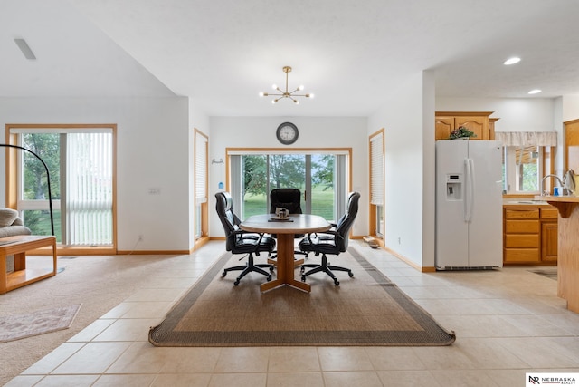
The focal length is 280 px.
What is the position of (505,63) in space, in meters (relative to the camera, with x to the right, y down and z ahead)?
(2.77, -1.66, 3.58)

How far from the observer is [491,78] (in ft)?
13.3

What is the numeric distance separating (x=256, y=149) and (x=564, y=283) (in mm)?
5120

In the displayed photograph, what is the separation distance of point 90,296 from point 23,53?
3.83 m

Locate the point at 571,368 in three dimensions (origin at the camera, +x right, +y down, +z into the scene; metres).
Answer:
(1.79, 1.11, 1.77)

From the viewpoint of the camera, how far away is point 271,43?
9.76 feet

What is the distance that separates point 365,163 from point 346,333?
14.8 feet

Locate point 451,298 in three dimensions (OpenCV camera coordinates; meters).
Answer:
(1.69, 1.09, 2.90)

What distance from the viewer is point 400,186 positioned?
451cm

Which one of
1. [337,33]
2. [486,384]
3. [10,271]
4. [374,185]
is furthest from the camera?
[374,185]

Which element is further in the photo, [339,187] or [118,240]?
[339,187]

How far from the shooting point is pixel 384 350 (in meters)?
1.98

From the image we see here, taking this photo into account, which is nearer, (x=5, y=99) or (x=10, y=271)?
(x=10, y=271)

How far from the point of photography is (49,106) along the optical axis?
4840 millimetres

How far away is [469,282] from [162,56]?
4.57 meters

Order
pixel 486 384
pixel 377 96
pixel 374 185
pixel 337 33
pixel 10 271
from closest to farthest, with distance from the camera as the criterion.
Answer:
pixel 486 384 → pixel 337 33 → pixel 10 271 → pixel 377 96 → pixel 374 185

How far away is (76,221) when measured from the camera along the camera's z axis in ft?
16.3

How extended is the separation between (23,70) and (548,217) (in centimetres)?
822

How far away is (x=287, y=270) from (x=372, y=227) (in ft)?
11.2

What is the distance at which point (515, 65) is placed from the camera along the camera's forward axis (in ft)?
12.0

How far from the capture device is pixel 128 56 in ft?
13.8

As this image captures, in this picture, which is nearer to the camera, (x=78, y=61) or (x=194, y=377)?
(x=194, y=377)

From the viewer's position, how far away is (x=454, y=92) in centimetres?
466
